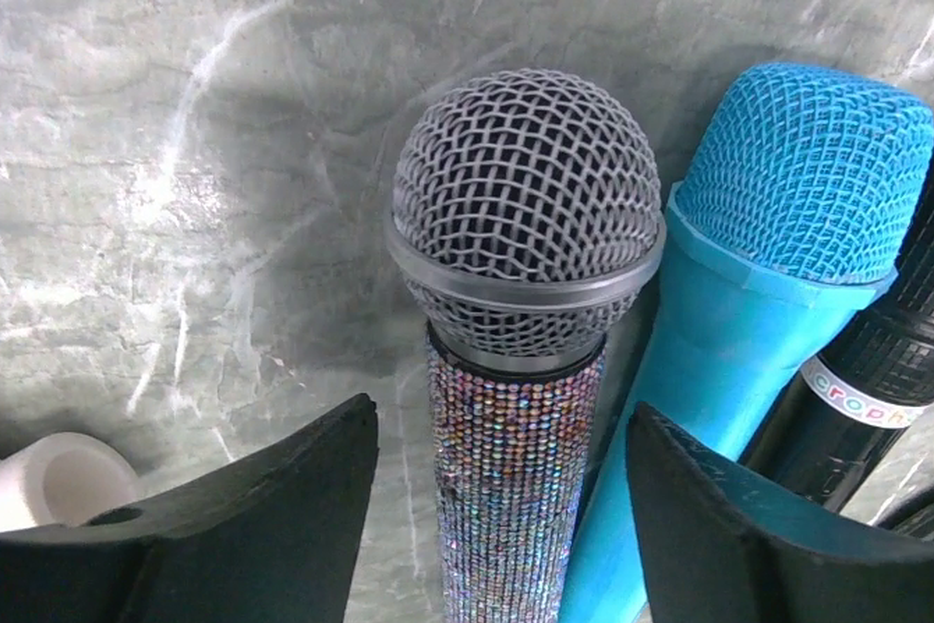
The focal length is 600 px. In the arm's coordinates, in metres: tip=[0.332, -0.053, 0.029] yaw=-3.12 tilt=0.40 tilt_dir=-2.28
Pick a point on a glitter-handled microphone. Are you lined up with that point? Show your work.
Glitter-handled microphone: pixel (516, 404)
Where the gripper would land: (502, 408)
Offset right in the picture ≈ -0.003 m
Offset up in the picture ≈ 0.024 m
Picture right, in the arm's axes = (cos(yaw), sin(yaw)) = (cos(-3.12), sin(-3.12)) = (-1.000, -0.022)
Picture up, in the arm's axes = (-sin(yaw), cos(yaw)) = (0.022, -1.000)
Move = offset right × picture right + offset up × picture up = -0.003 × (-1.000, -0.022) + 0.024 × (0.022, -1.000) = (0.004, -0.024) m
Goal = tip + move = (0.332, -0.053) + (0.004, -0.024) = (0.336, -0.077) m
Distance to move = √(0.004² + (-0.024)²) = 0.024 m
Lined up (within 0.02 m)? 0.024 ≥ 0.02, so no
